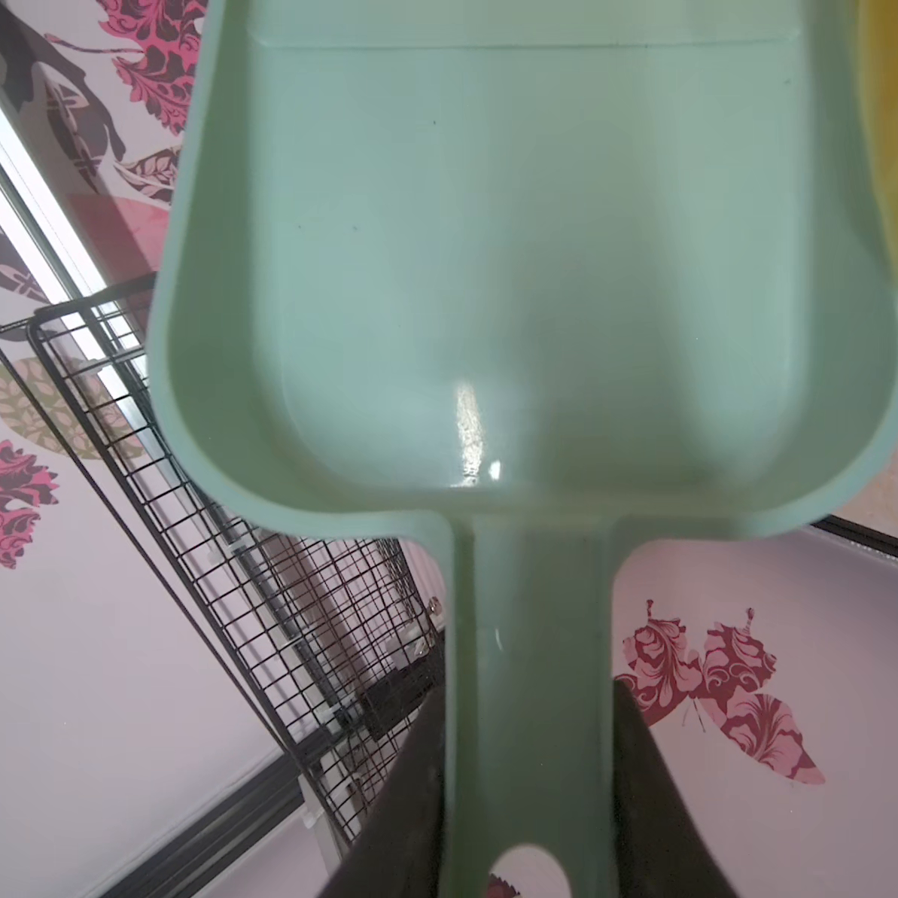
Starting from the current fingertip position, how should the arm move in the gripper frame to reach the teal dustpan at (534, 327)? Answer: Right by 0.6 cm; up by 5.2 cm; forward by 6.7 cm
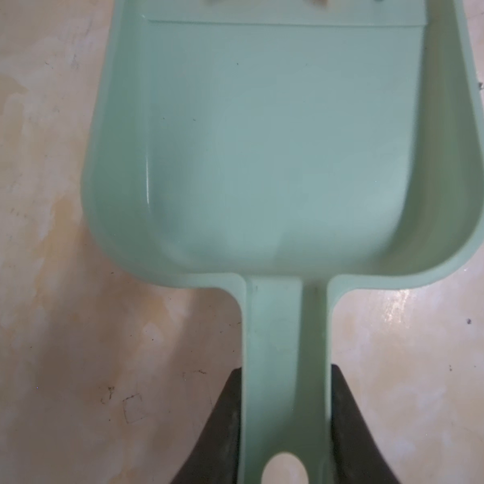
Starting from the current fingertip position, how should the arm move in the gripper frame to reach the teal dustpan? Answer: Right by 0.6 cm; up by 5.3 cm; forward by 6.4 cm
